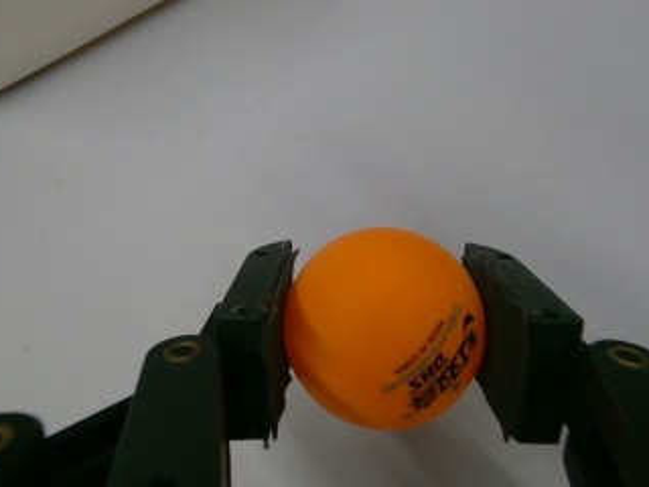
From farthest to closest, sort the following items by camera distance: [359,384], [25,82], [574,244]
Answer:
[25,82]
[574,244]
[359,384]

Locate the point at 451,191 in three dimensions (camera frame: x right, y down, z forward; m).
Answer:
(0.047, -0.019, 0.162)

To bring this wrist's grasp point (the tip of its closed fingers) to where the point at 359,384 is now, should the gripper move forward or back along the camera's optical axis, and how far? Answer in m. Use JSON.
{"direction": "back", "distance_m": 0.045}

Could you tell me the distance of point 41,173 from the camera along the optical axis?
0.637ft

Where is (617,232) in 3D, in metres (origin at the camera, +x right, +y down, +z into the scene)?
(0.098, -0.004, 0.145)

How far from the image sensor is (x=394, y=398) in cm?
6.7

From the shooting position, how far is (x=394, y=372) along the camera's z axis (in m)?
0.065

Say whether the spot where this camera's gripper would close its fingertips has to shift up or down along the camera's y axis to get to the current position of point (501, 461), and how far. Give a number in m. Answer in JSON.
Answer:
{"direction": "down", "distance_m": 0.052}

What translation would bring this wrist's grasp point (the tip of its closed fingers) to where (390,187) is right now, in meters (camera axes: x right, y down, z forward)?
(0.014, -0.028, 0.054)

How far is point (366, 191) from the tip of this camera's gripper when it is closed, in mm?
61

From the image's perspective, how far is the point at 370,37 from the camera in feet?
0.703

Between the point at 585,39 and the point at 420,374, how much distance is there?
197 mm

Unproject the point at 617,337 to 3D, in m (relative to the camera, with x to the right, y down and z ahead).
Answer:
(0.086, 0.028, 0.127)

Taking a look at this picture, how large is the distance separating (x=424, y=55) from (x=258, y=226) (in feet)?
0.372

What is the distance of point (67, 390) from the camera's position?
142 millimetres

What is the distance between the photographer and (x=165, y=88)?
0.213 metres

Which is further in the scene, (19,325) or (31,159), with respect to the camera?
(31,159)

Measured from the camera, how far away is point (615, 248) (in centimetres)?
14.2

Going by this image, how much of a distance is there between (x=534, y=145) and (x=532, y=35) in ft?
0.222

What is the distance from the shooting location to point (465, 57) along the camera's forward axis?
0.198m

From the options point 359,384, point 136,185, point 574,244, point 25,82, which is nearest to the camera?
point 359,384

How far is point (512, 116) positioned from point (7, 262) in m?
0.207

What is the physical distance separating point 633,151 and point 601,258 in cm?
5.1

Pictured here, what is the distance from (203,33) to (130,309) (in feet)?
0.508

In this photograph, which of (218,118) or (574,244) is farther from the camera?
(218,118)

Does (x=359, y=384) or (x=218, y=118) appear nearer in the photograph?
(x=359, y=384)

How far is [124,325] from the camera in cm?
15.2
